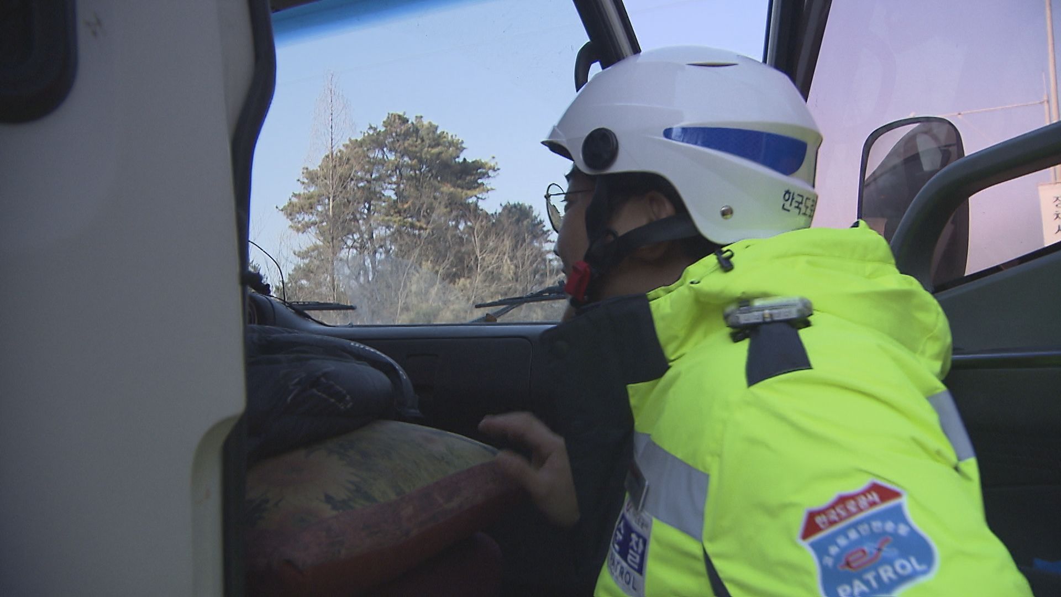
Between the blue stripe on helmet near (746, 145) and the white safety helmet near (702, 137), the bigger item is the white safety helmet.
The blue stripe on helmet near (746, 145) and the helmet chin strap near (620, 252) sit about 0.184 m from each other.
